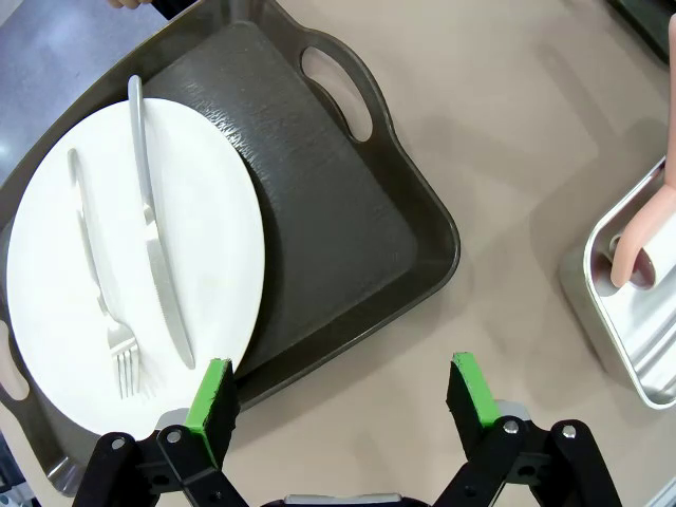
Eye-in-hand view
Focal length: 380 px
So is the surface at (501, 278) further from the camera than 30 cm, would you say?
nope
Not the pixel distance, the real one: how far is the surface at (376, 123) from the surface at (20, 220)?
Around 31.7 cm.
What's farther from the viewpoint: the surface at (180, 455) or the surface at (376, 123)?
The surface at (376, 123) is the more distant one.
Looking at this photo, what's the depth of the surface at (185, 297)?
It's roughly 24.1 cm from the lens.
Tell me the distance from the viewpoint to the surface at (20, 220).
I'd estimate 26.1 cm.
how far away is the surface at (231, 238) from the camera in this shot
About 23.4 cm from the camera.
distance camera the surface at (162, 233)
The depth is 24.8 cm.
